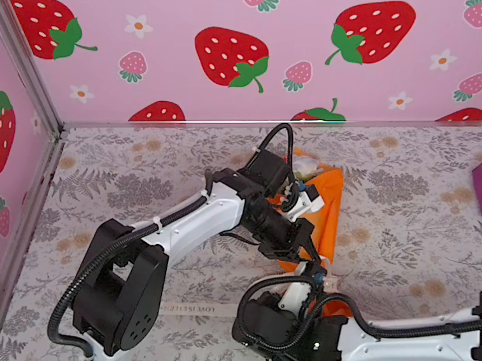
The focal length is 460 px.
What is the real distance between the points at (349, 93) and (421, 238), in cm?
41.8
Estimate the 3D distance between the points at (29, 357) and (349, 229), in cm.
68.9
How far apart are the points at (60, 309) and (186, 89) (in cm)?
82.4
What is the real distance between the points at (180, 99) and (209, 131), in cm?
11.4
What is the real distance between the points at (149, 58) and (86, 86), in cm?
19.0
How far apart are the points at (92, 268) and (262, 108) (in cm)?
78.7
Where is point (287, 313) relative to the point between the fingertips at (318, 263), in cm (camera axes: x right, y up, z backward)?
-6.6, -5.6, 11.5
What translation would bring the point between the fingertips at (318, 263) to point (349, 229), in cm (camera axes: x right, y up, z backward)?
9.6, 3.7, -18.9
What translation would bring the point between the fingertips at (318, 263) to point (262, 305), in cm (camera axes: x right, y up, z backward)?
-10.8, -1.5, 21.1
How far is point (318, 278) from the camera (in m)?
0.74
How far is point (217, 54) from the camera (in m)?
1.11
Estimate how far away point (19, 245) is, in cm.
106.4
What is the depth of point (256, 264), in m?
0.98
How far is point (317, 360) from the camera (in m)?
0.60
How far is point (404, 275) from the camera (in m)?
0.97
